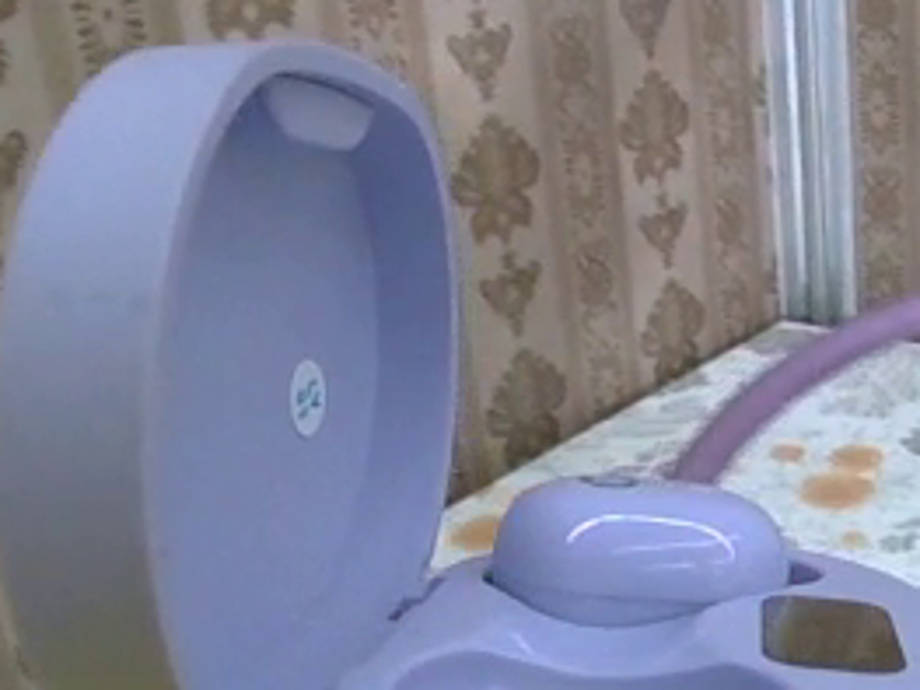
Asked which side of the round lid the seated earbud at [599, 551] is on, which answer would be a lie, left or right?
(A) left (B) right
A
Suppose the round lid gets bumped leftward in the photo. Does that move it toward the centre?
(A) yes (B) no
B
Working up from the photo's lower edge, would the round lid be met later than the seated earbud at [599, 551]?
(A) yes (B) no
A
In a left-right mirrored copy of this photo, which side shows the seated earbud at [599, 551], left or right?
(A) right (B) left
B
